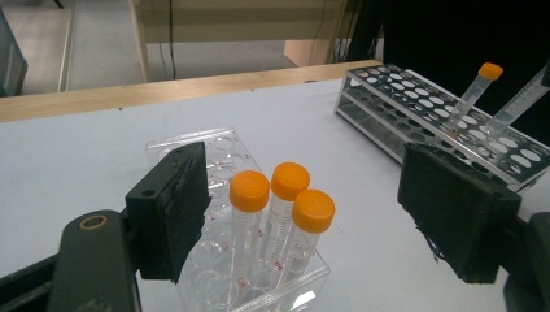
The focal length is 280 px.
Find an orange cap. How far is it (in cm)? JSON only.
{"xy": [314, 208], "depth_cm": 13.9}
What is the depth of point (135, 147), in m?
0.328
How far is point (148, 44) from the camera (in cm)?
143.2
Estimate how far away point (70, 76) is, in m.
1.707
